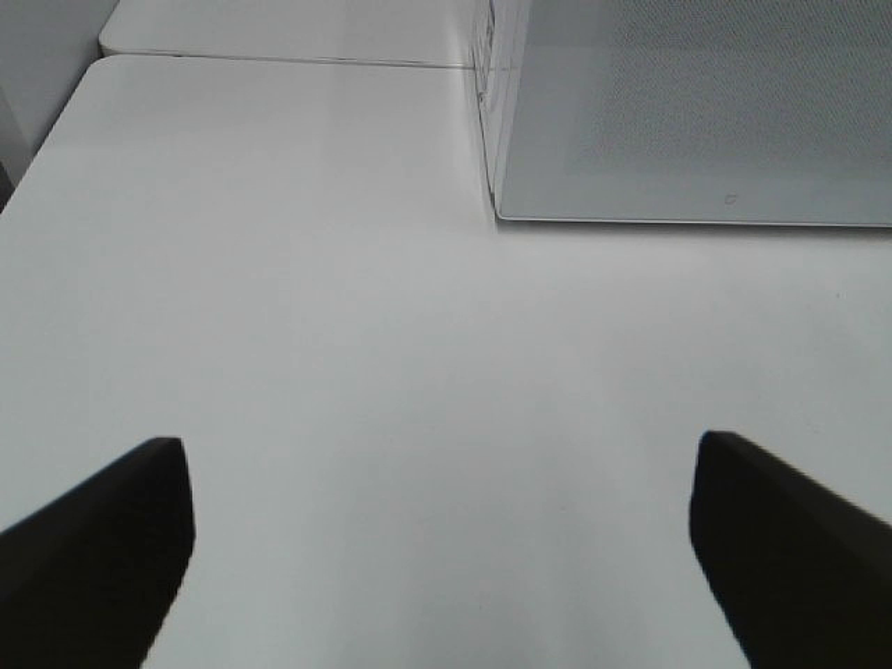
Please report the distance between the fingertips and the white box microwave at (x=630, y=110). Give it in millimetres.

387 millimetres.

